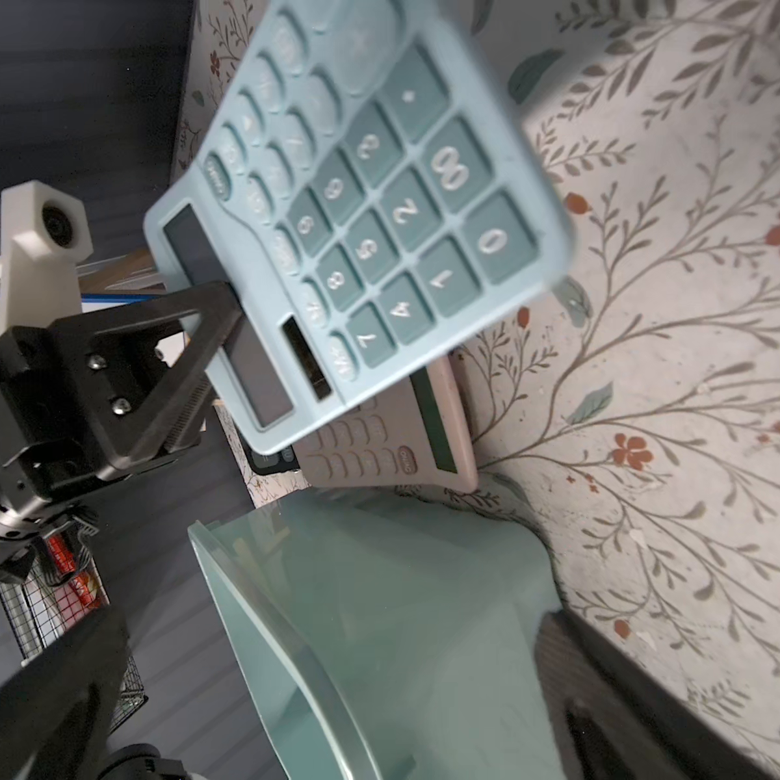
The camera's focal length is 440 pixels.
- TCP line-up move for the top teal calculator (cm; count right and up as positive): 1, 7
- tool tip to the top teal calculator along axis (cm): 9
